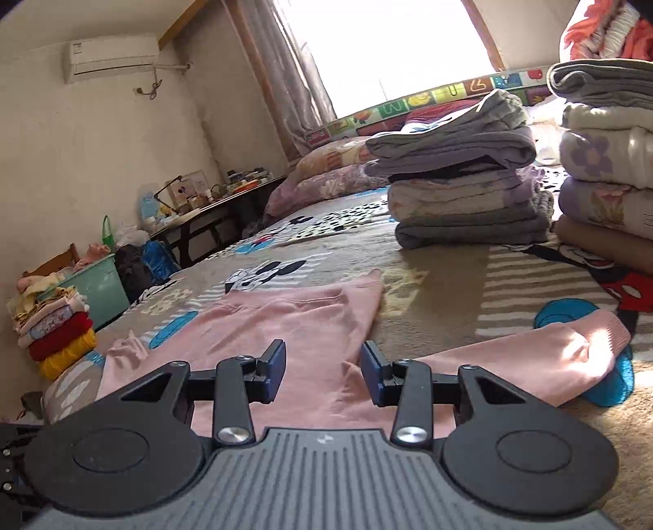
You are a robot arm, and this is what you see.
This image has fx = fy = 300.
> What's the camera depth reading for the surface at <437, 110>? (in mm)
1323 mm.
> Roughly how far is the surface at <505, 207> from the surface at <362, 159> in the actual scene? (in mm)
1145 mm.
> The surface at <505, 207> — depth? (in mm)
353 mm.
> Give me the range from the camera to the surface at <91, 345>. (in mm)
588 mm.
> Find the depth of the surface at <542, 298>. (in mm)
240 mm.
> The surface at <538, 246> vs the surface at <362, 159>, which is nearer the lens?
The surface at <538, 246>.
> How far does the camera sit from the surface at <540, 228>? (in mm)
331 mm.
> If you measured straight from the surface at <540, 228> to the surface at <542, 298> with a ruler, what would you get? (in mm)
148 mm.
